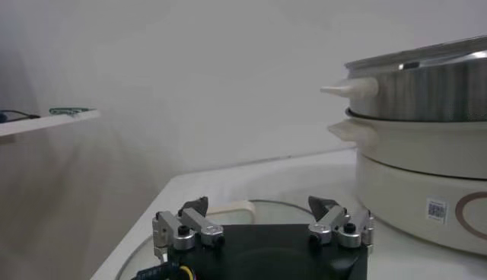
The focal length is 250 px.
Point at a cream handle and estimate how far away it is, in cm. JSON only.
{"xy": [361, 87], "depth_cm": 29.5}
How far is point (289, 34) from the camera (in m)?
0.62
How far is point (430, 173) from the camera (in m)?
0.26
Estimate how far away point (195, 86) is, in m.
0.65
